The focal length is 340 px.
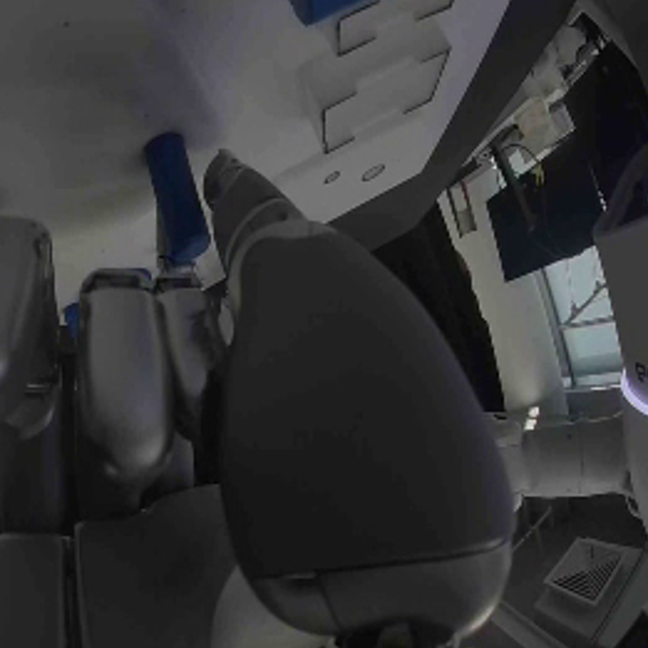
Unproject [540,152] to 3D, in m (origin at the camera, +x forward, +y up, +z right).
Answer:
(1.490, 0.666, 1.163)

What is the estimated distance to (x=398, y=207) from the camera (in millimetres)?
567

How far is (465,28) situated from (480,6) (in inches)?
0.63

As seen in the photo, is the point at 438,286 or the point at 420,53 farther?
the point at 438,286

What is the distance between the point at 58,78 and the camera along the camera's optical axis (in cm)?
6.1

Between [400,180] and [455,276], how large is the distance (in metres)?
2.064

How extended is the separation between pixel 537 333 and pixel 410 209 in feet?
15.095

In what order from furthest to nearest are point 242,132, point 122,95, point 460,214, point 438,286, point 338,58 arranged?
point 460,214 > point 438,286 > point 242,132 > point 338,58 > point 122,95

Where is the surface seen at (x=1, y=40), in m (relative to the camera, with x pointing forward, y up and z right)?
(0.041, 0.054, -0.074)

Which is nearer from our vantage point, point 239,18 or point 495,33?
point 239,18

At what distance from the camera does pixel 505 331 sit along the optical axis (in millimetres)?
4245

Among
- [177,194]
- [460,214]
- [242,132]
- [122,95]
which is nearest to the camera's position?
[122,95]

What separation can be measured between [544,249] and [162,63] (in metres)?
1.960

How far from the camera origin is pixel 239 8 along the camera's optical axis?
0.301ft

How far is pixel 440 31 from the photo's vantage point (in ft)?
0.445

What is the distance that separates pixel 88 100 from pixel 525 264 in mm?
2090

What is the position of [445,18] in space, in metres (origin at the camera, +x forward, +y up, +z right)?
(0.145, 0.126, 0.072)

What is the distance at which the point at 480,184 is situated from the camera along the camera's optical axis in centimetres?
412.8

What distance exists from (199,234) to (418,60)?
0.397ft

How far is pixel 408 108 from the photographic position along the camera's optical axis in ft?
0.582

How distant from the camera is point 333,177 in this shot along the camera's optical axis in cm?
27.3

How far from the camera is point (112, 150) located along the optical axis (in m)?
0.100

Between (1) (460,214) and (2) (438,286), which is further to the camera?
(1) (460,214)
